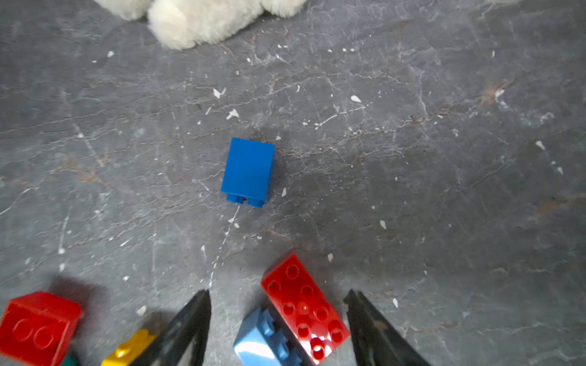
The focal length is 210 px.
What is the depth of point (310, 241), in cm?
16.8
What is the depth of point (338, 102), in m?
0.184
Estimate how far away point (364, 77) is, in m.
0.187
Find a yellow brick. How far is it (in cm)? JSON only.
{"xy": [129, 349], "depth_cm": 13.6}
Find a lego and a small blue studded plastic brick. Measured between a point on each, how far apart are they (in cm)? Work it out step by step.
Lego: at (245, 184), depth ≈ 14.3 cm
Small blue studded plastic brick: at (261, 348), depth ≈ 13.1 cm
Offset in the image plane ≈ 9.8 cm
Depth offset = 14.3 - 13.1 = 1.2 cm
Total distance = √(offset in the image plane² + depth offset²) = √(9.8² + 1.2²) = 9.9 cm
